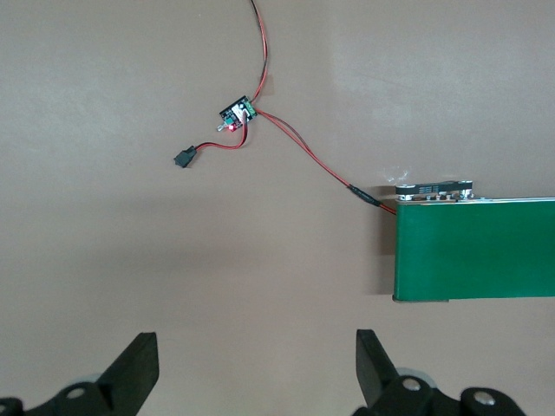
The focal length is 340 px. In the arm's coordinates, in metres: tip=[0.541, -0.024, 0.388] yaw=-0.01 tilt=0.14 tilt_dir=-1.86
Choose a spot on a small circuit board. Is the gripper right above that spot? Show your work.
Small circuit board: pixel (231, 116)
Going straight down, the gripper lands at: (282, 196)
Gap right in the picture ≈ -0.076 m
Gap up in the picture ≈ 0.128 m
Picture right, in the arm's axes = (cos(yaw), sin(yaw)) = (cos(-0.01), sin(-0.01)) = (1.000, -0.010)
Picture up, in the arm's axes = (-sin(yaw), cos(yaw)) = (0.010, 1.000)
Move = gap right * picture right + gap up * picture up = -0.076 * (1.000, -0.010) + 0.128 * (0.010, 1.000) = (-0.075, 0.129) m
Target = tip + move = (0.541, -0.024) + (-0.075, 0.129) = (0.466, 0.105) m
Distance to move = sqrt((-0.075)^2 + 0.129^2) = 0.149 m
Lined up (within 0.02 m)? 0.149 >= 0.02, so no
